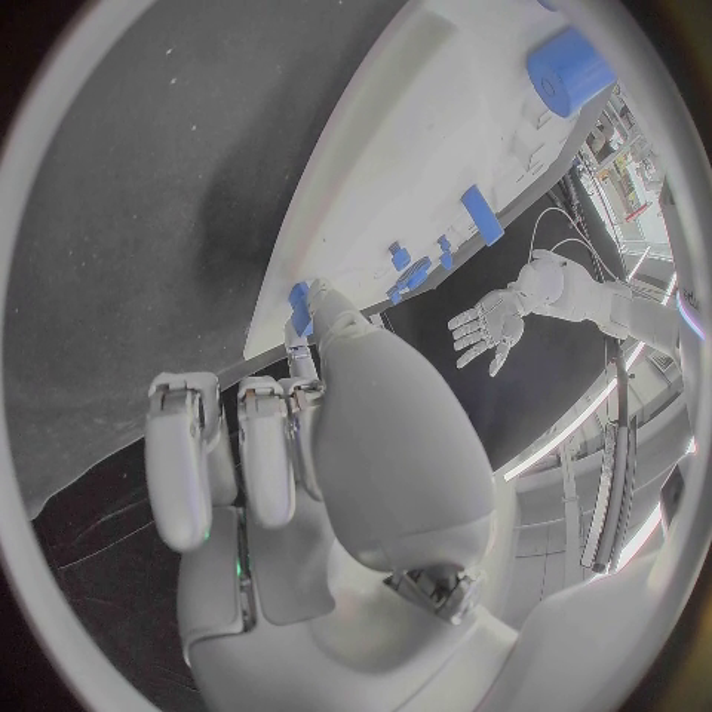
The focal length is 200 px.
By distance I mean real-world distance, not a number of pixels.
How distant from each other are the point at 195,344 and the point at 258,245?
0.077 metres

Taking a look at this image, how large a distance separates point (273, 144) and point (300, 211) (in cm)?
2.8

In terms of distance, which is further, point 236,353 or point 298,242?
point 236,353

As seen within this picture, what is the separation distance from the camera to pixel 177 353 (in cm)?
10.5

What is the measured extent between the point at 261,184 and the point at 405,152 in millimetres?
58

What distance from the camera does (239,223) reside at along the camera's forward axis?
0.228ft

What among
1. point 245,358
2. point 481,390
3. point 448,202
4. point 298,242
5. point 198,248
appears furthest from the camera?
point 481,390

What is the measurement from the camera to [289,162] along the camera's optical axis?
0.060 metres

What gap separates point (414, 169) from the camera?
0.075m

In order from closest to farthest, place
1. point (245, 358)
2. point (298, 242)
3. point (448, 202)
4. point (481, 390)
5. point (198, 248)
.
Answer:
point (198, 248) < point (298, 242) < point (448, 202) < point (245, 358) < point (481, 390)

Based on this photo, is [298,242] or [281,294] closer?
[298,242]

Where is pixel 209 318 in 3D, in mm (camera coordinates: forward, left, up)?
(105, 86, 19)

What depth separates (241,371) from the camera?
0.210 m

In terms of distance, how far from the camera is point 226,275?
0.088 metres

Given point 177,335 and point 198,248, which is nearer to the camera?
point 198,248

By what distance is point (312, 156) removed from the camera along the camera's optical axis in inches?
2.45

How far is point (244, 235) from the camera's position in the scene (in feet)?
0.250

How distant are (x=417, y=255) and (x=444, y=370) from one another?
3.227ft

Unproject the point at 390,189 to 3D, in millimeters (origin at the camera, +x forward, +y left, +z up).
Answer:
(82, -20, 64)

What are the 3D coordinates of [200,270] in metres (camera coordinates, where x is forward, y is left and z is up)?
(0.074, 0.068, 0.031)

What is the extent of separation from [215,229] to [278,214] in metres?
0.028

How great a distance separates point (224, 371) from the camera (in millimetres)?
183

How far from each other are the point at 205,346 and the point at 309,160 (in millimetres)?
122
